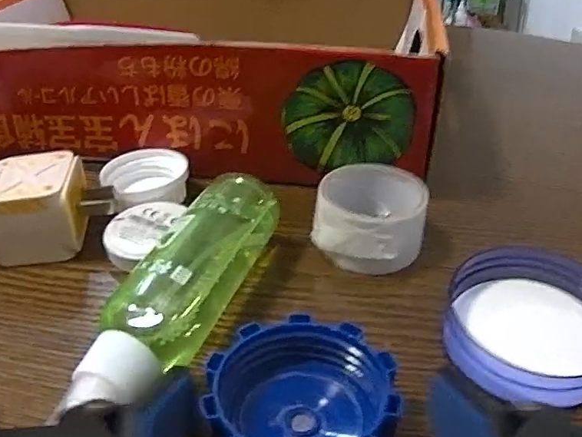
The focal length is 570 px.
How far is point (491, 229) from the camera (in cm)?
25.5
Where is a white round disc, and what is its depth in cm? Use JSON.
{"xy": [140, 231], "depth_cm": 22.7}
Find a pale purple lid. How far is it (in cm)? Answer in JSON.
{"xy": [540, 327], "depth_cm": 19.5}
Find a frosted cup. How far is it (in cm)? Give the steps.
Pixel: (371, 220)
Endpoints: (314, 210), (424, 227)
Span in the image = sqrt((424 - 314)^2 + (227 - 210)^2) = 111 px
Actual span ≈ 4.4 cm
Distance = focal length * actual span / span in the image = 570 * 4.4 / 111 = 22.6 cm
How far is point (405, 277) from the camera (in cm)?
22.4
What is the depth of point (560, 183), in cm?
29.4
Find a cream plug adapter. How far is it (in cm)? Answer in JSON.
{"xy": [29, 212], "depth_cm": 20.9}
